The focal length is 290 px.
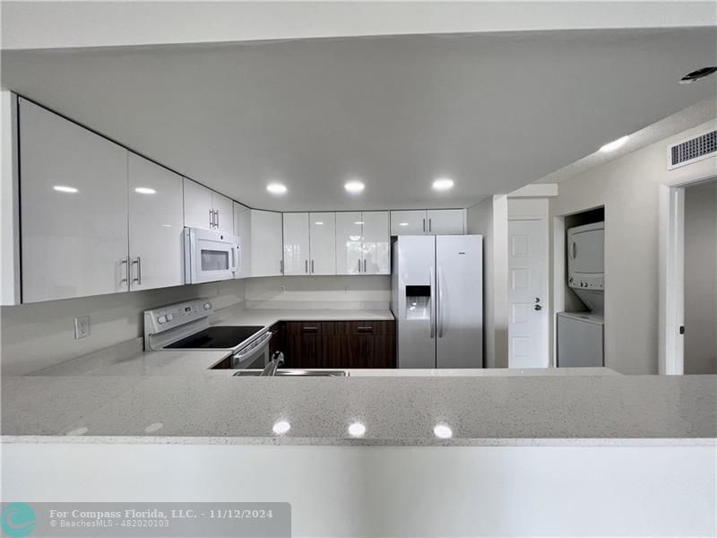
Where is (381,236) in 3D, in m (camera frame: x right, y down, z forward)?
(0.27, -0.38, 3.36)

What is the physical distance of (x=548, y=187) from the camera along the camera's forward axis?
3525 mm

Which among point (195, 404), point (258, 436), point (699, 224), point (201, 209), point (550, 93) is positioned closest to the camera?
point (258, 436)

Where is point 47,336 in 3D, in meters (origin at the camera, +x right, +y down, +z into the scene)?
(-1.53, 0.33, 1.40)

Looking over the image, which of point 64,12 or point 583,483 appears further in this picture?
point 64,12

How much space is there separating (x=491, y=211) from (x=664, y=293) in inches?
57.0

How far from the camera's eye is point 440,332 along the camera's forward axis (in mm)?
2832

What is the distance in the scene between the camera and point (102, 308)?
1.72m

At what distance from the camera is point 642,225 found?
97.5 inches

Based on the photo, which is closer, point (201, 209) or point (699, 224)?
point (201, 209)

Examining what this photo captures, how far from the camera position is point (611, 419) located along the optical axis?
2.14 ft

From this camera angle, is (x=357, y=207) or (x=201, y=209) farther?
(x=357, y=207)

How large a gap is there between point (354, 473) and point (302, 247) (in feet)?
9.69

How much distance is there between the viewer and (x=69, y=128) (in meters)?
1.18

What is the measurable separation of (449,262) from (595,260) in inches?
63.6

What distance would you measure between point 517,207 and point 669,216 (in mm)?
1580

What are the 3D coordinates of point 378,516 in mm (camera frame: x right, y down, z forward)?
(46, 562, 653)

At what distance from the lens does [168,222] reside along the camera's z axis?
1.82 m

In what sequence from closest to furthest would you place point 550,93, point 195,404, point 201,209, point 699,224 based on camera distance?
1. point 195,404
2. point 550,93
3. point 201,209
4. point 699,224

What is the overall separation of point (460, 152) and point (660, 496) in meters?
1.52

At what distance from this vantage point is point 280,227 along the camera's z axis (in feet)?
11.3

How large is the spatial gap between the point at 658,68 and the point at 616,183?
94.9 inches

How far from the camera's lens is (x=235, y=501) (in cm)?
66
